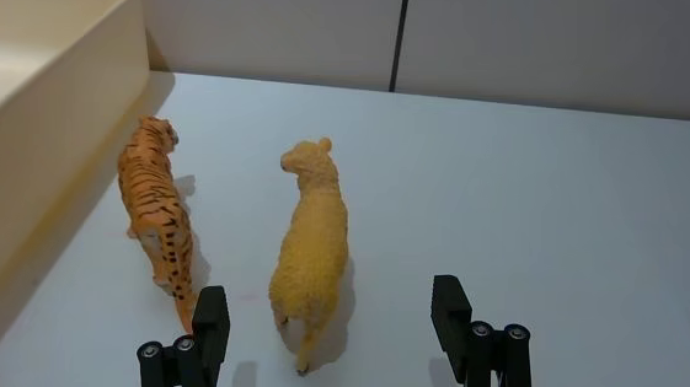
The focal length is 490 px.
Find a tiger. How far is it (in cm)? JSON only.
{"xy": [156, 205], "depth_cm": 20.6}
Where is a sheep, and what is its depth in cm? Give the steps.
Location: (311, 242)
Endpoints: (279, 252), (349, 259)
Size in pixels = sqrt((349 - 279)^2 + (259 - 252)^2) = 70 px
Actual size: about 2.8 cm
Depth = focal length * actual size / size in pixels = 490 * 2.8 / 70 = 19.6 cm
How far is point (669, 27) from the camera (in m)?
0.364
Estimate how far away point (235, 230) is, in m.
0.273
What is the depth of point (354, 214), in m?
0.290
